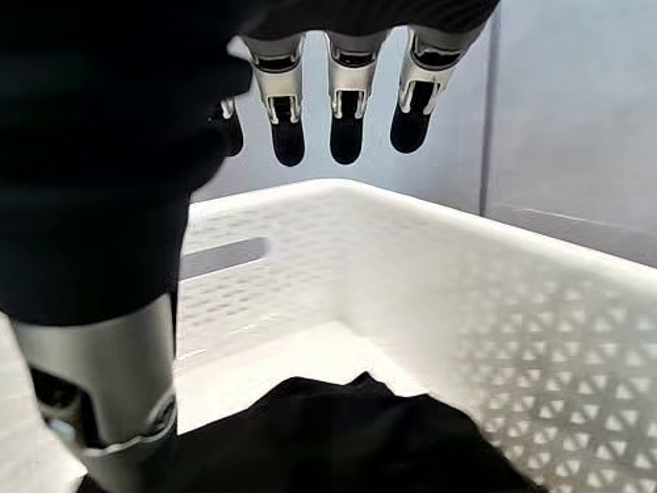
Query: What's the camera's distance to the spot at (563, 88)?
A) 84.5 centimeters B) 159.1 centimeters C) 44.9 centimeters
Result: C) 44.9 centimeters
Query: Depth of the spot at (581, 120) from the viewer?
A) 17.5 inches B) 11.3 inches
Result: A) 17.5 inches
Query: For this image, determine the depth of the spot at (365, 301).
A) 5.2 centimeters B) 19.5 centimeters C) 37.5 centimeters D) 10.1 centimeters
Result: C) 37.5 centimeters
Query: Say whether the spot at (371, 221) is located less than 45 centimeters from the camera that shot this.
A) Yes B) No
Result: A) Yes
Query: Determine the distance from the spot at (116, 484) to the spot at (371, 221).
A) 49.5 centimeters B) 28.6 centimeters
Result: B) 28.6 centimeters
